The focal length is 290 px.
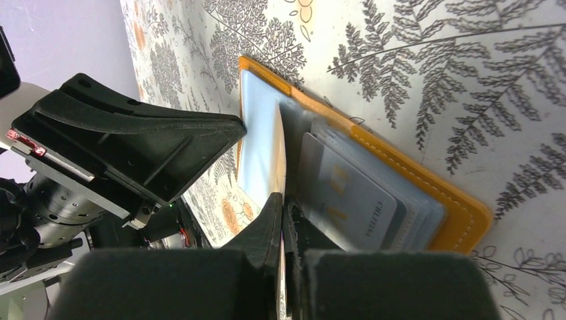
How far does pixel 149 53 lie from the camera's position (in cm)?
42.1

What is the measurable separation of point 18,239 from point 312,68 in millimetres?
265

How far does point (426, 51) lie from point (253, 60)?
0.369 feet

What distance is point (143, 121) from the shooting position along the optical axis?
0.612 ft

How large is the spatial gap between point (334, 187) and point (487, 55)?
0.075 metres

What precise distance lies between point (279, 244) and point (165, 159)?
0.143 metres

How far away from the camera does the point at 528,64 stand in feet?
0.227

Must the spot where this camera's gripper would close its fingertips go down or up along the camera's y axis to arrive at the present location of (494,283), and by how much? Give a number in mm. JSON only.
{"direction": "down", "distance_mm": 19}

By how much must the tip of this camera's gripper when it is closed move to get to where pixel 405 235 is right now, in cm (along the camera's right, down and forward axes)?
(4.4, 0.8, -4.6)

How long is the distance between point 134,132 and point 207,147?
4.6 cm

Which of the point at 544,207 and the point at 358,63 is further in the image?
the point at 358,63

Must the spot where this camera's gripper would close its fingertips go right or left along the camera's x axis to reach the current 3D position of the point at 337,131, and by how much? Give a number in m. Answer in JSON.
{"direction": "right", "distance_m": 0.024}

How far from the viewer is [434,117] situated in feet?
0.303

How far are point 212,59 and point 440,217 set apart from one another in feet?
0.662

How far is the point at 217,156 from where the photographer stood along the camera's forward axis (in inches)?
8.05

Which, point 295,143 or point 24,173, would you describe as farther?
point 24,173

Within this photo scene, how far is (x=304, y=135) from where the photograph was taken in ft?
0.465

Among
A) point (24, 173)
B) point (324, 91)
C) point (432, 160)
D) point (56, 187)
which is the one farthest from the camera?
point (24, 173)

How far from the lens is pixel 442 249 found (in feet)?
0.326

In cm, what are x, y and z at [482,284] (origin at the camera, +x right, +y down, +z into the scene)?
(2.2, 1.4, 3.2)

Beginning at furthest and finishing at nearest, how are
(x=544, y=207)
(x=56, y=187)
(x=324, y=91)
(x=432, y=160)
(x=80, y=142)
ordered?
(x=56, y=187)
(x=80, y=142)
(x=324, y=91)
(x=432, y=160)
(x=544, y=207)

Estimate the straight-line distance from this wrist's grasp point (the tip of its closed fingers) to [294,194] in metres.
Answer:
0.013

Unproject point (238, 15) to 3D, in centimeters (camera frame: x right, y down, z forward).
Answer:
(-2.9, -9.2, 17.9)

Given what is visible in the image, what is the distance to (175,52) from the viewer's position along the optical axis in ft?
1.021

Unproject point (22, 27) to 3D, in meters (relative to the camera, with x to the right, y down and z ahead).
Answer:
(-0.463, -0.239, 0.504)

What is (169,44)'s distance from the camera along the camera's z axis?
323 mm

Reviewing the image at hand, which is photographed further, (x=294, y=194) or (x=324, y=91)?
(x=294, y=194)
